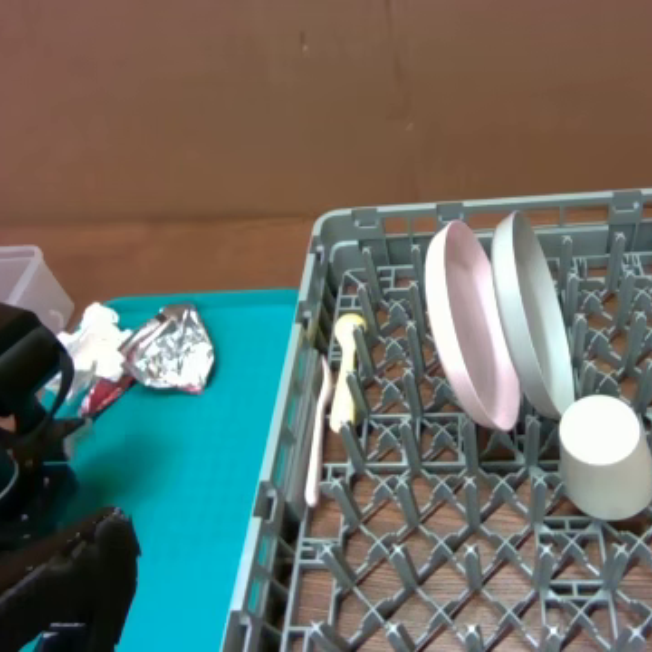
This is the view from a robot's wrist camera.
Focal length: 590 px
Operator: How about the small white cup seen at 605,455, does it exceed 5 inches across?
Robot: no
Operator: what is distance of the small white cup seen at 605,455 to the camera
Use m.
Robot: 0.415 meters
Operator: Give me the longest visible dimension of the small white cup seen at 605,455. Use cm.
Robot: 10.0 centimeters
